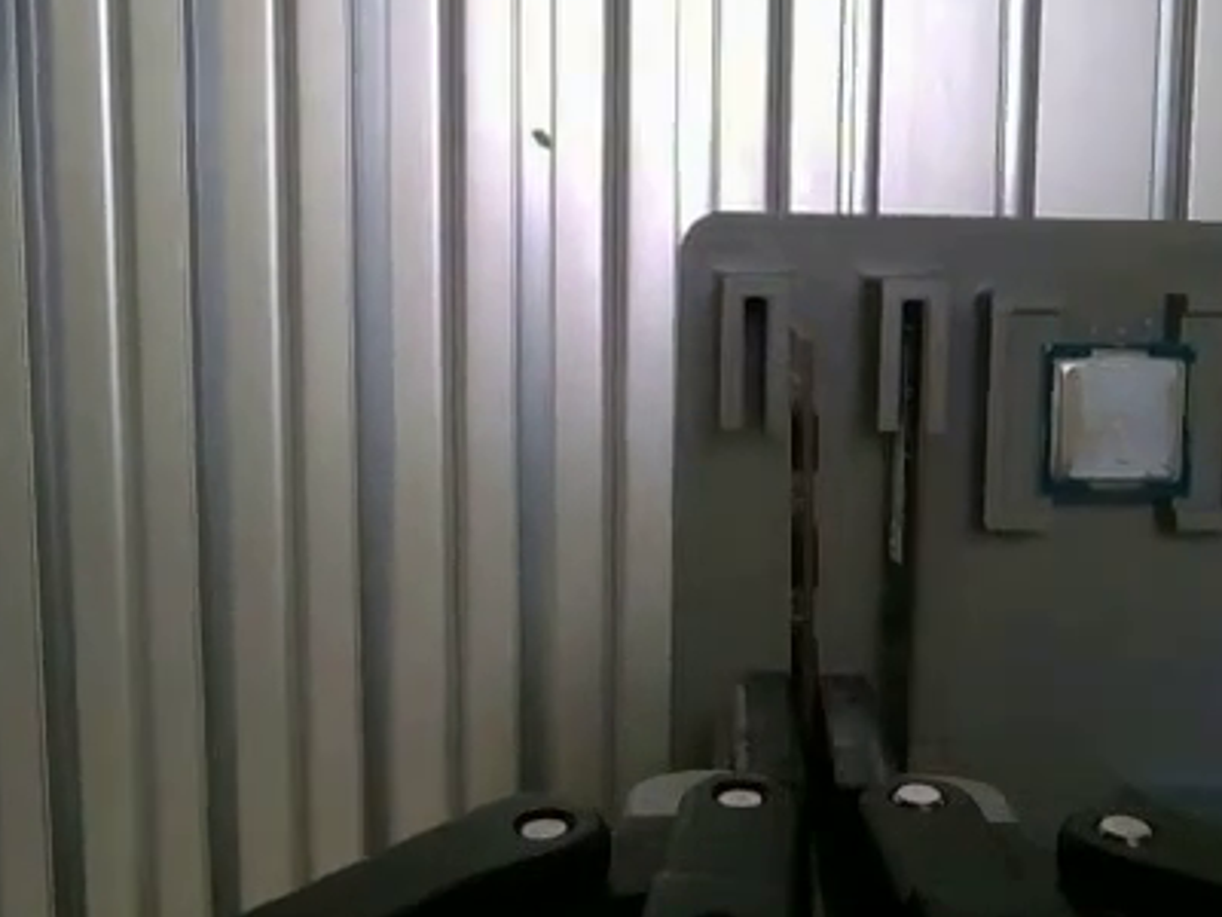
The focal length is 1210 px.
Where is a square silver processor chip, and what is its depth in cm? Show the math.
Location: (1116, 398)
Edges: (1115, 487), (1119, 350)
Span in the image = √((1119 - 1115)² + (487 - 350)²) = 137 px
True span ≈ 3.3 cm
Depth = focal length × true span / span in the image = 1210 × 3.3 / 137 = 29.1 cm
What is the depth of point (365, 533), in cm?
29.9
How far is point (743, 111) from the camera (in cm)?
29.3
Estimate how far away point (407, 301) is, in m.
0.29
